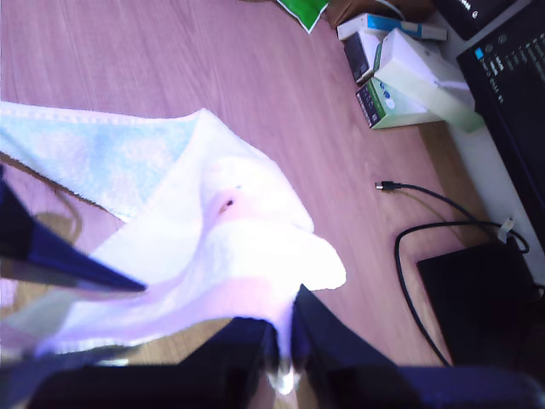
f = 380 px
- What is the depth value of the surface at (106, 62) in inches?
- approximately 13.0in
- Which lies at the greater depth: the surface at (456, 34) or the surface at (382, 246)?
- the surface at (456, 34)
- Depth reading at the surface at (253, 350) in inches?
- approximately 3.3in
